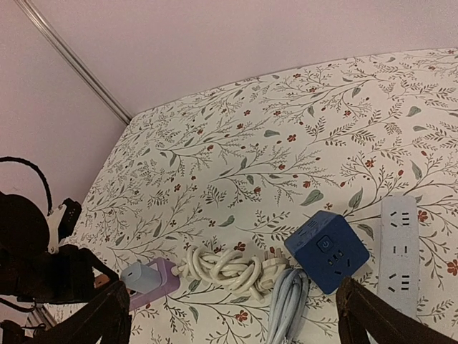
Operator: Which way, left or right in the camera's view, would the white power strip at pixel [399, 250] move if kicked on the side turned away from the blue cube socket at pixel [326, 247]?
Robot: left
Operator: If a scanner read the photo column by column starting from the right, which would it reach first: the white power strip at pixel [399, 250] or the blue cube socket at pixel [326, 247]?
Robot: the white power strip
